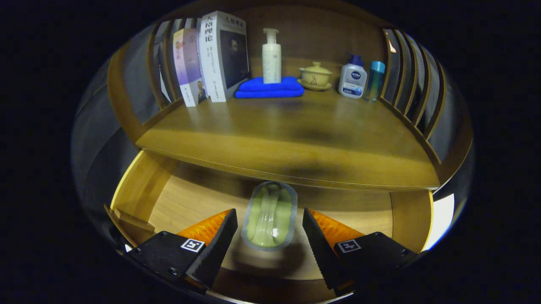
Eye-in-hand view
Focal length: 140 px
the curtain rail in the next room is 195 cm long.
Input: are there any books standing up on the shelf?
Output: yes, on the left
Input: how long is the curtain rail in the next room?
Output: 195 cm
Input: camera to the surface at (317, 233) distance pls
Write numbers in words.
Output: Four inches
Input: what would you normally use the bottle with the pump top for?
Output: dispensing liquid, like soap or lotion
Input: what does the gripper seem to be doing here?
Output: handling an item in the open drawer
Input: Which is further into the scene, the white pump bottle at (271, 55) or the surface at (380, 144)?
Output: The white pump bottle at (271, 55)
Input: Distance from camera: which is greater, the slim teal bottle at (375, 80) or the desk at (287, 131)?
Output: The slim teal bottle
